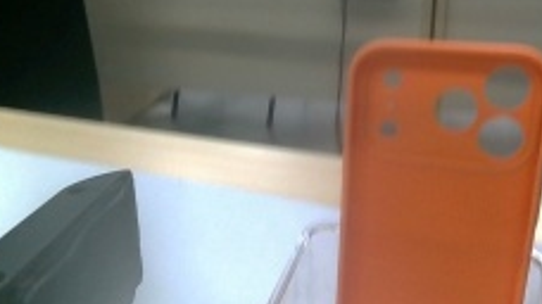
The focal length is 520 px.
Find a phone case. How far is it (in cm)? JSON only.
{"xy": [450, 100], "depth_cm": 19.9}
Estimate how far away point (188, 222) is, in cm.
35.3
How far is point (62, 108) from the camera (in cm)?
138.9
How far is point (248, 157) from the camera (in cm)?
46.7
